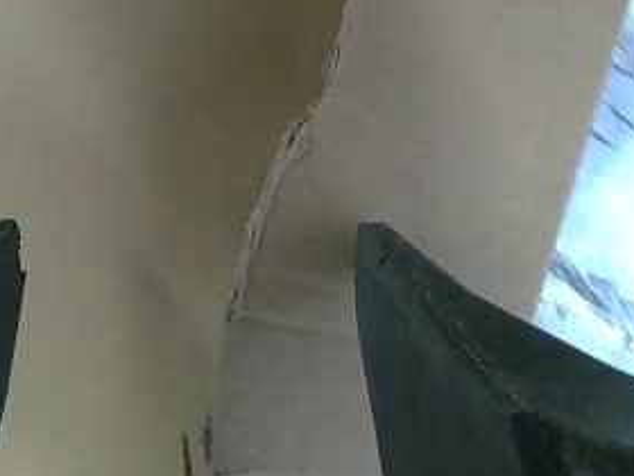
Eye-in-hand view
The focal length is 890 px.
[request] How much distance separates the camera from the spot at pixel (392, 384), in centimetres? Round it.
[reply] 12 centimetres
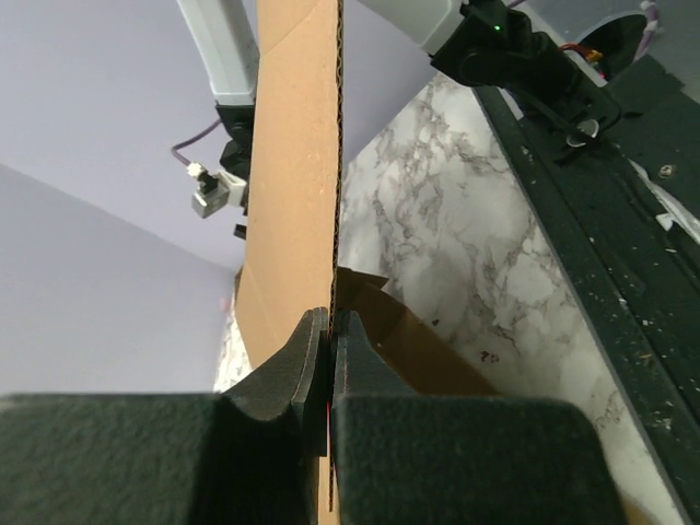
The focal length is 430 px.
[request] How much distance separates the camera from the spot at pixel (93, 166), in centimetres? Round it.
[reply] 86 centimetres
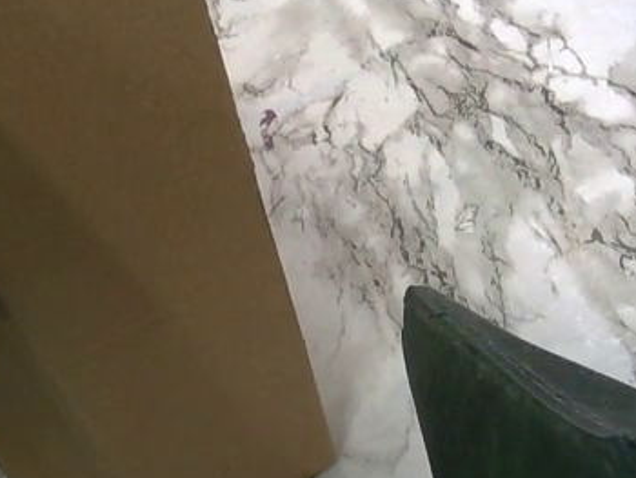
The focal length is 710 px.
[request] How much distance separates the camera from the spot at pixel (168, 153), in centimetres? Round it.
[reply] 15 centimetres
